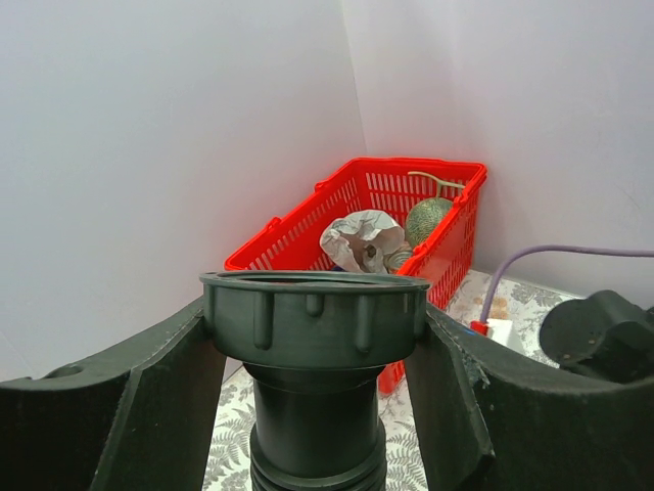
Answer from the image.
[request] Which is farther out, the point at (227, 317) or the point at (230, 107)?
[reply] point at (230, 107)
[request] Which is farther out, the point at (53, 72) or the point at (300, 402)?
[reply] point at (53, 72)
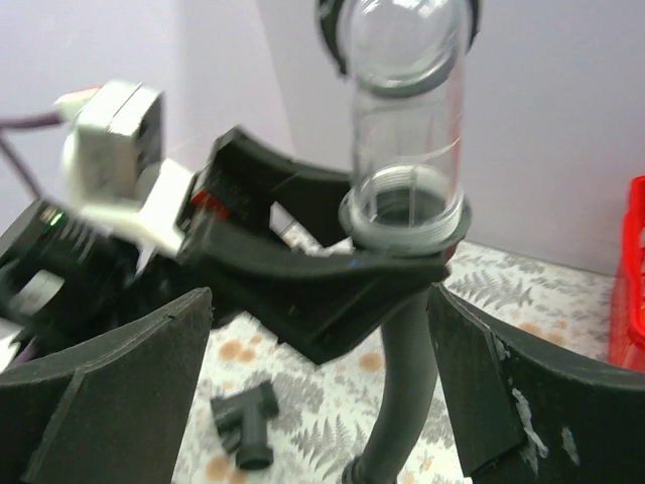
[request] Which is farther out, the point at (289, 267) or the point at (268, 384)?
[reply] point at (268, 384)
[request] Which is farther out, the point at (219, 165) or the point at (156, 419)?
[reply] point at (219, 165)
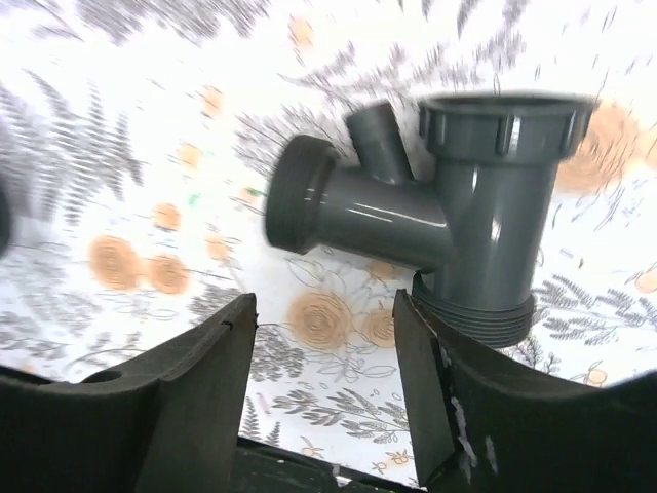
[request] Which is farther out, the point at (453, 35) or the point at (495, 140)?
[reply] point at (453, 35)
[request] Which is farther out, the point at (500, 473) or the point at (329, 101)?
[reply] point at (329, 101)
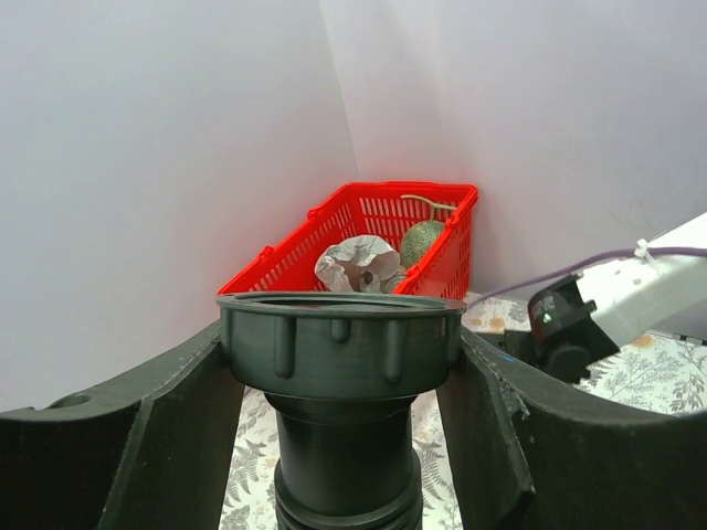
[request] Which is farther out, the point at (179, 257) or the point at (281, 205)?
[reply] point at (281, 205)
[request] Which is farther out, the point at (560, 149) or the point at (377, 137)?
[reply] point at (377, 137)
